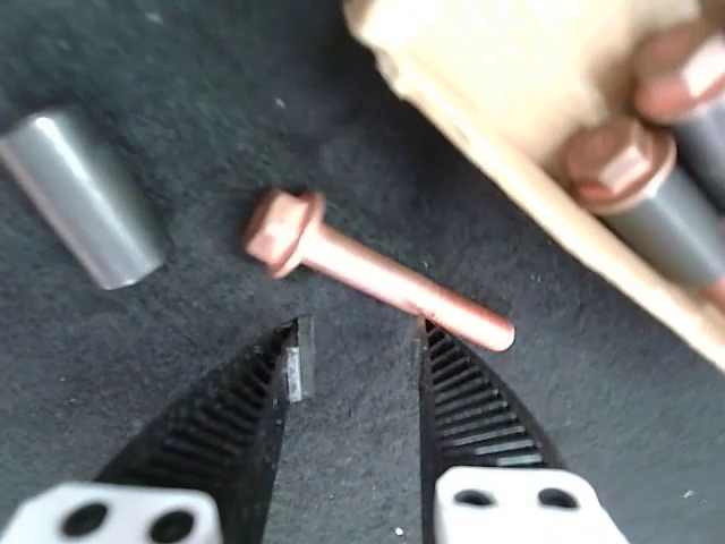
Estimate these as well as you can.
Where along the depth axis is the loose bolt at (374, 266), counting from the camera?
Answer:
12.3 centimeters
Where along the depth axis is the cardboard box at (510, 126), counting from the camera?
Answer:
11.7 centimeters
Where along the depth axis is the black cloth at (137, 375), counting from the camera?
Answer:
13.9 centimeters
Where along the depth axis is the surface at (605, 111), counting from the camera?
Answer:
11.6 centimeters
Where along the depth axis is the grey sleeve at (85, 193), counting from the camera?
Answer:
10.2 centimeters
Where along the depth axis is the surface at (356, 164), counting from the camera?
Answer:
11.5 centimeters
